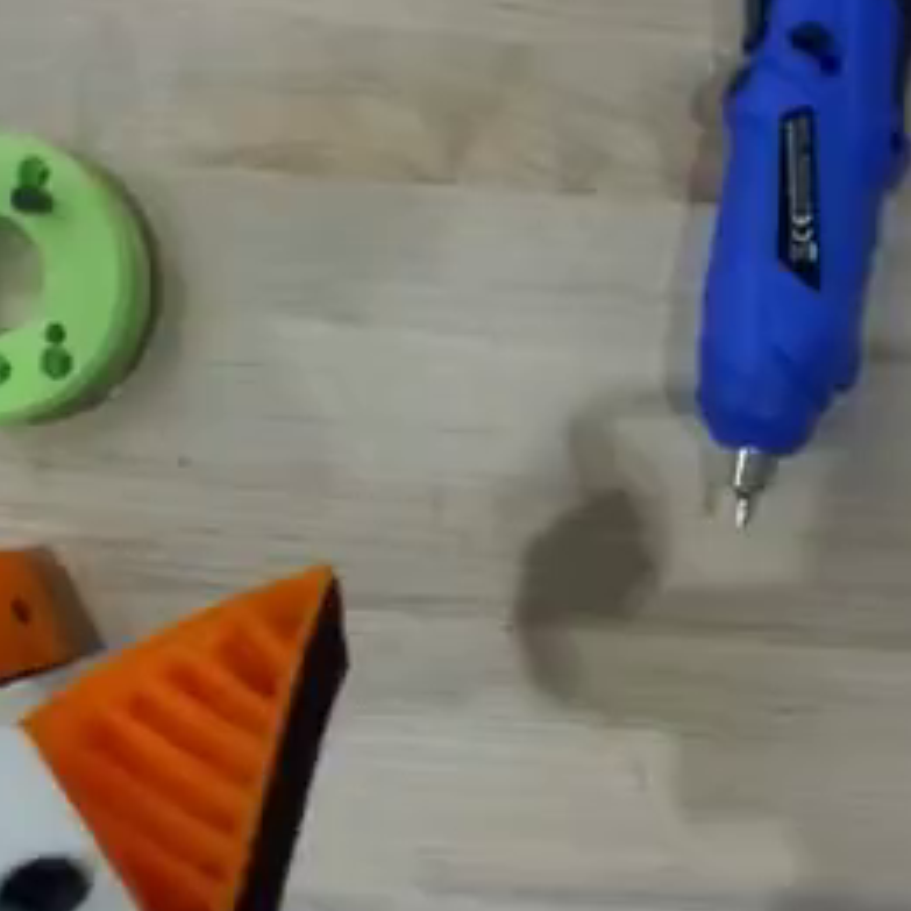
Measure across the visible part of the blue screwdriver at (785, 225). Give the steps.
Physical size ≈ 4.7 cm
Endpoints: (716, 217), (876, 236)
Size in pixels = sqrt((876 - 716)^2 + (236 - 217)^2) = 161 px
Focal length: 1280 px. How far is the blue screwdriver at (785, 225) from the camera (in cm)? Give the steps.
Depth = focal length * physical size / size in pixels = 1280 * 4.7 / 161 = 37.4 cm
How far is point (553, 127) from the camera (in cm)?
40.4
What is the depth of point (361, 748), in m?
0.417
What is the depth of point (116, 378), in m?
0.408
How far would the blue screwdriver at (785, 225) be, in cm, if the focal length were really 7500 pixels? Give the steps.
Depth = focal length * physical size / size in pixels = 7500 * 4.7 / 161 = 218.9 cm
